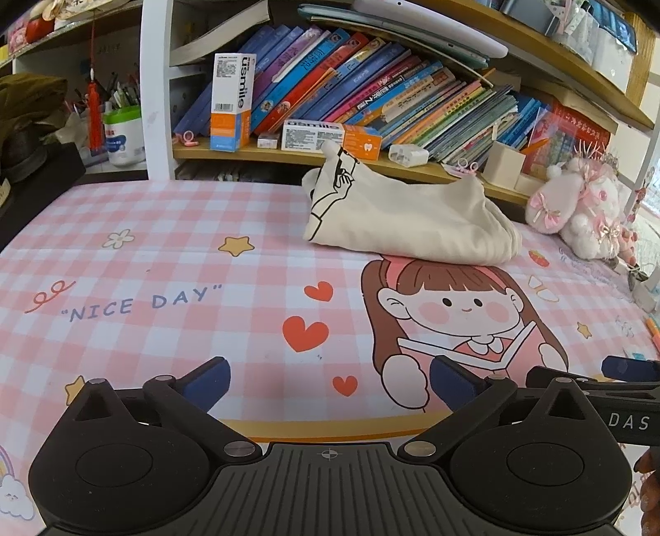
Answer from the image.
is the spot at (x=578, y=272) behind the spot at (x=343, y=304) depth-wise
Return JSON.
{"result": true}

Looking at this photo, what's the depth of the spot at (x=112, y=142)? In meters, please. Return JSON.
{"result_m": 0.385}

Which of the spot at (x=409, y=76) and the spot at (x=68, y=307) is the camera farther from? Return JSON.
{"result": "spot at (x=409, y=76)"}

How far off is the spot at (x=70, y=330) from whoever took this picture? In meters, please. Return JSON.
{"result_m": 0.181}

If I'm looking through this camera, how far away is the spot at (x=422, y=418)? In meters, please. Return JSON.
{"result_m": 0.180}

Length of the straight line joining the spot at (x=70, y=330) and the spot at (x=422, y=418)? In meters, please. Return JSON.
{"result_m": 0.274}

